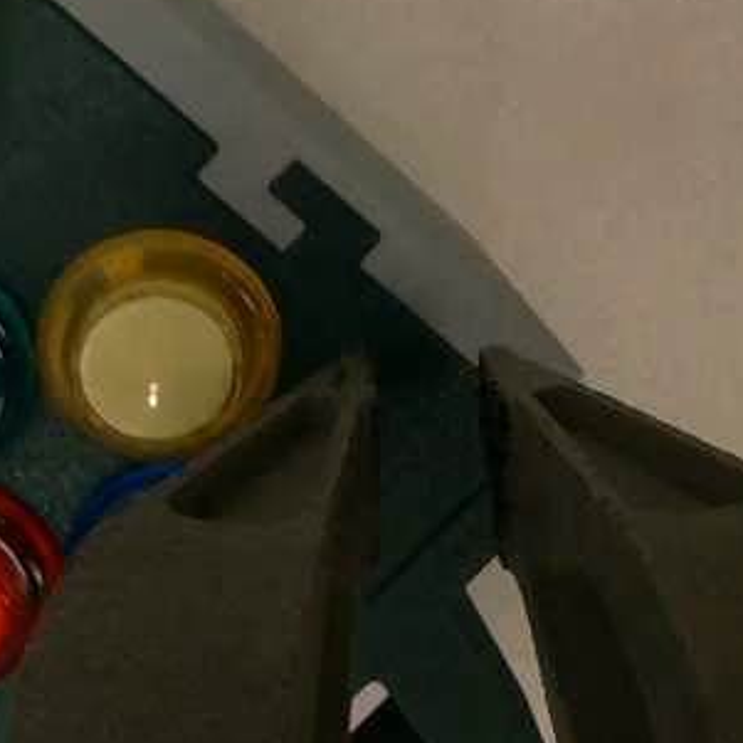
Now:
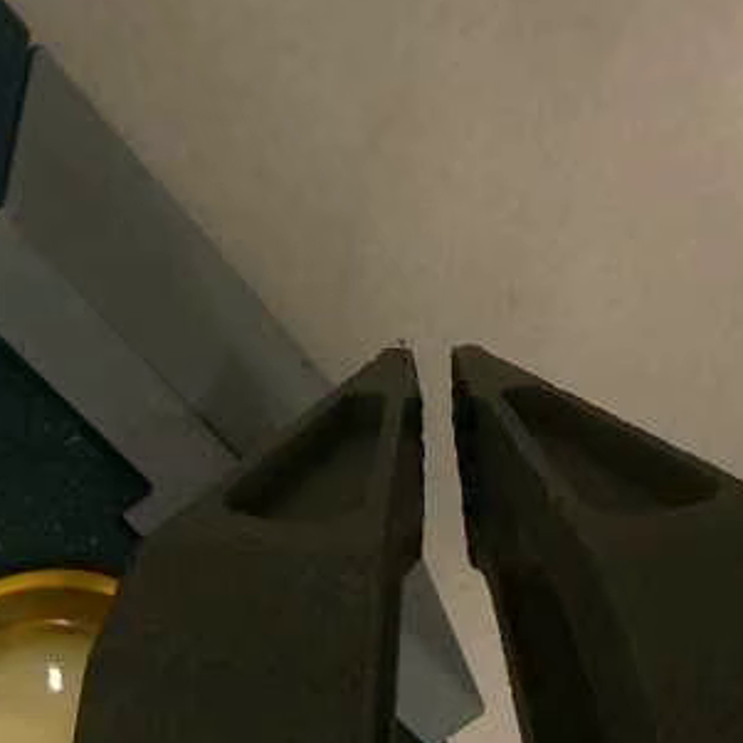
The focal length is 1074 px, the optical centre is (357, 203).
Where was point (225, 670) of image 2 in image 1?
on the gripper
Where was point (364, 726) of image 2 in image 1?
on the gripper
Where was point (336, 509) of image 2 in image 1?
on the gripper
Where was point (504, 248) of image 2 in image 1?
hidden
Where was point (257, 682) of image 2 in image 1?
on the gripper
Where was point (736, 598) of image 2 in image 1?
on the gripper
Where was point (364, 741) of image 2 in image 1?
on the gripper
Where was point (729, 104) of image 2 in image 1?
out of view
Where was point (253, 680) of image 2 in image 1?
on the gripper
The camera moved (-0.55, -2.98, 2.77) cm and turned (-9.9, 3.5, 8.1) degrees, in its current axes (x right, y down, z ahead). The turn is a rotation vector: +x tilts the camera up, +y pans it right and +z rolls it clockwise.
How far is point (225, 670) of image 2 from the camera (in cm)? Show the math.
Same point in image 1: it moves with the camera, so can't triangulate
Depth ≈ 7.0 cm
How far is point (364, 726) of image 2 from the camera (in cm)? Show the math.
Same point in image 1: it moves with the camera, so can't triangulate
Depth ≈ 6.9 cm
